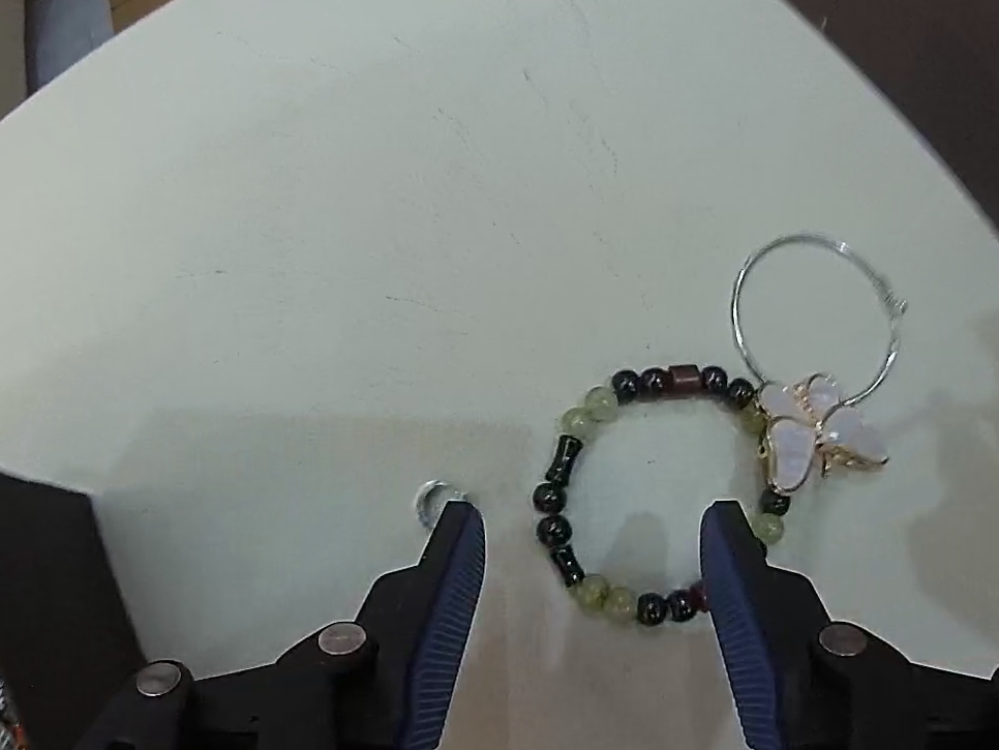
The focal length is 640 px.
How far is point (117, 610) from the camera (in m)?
0.119
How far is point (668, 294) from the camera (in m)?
0.166
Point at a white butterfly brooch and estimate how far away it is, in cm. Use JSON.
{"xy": [810, 435], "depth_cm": 15.1}
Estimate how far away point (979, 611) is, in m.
0.146
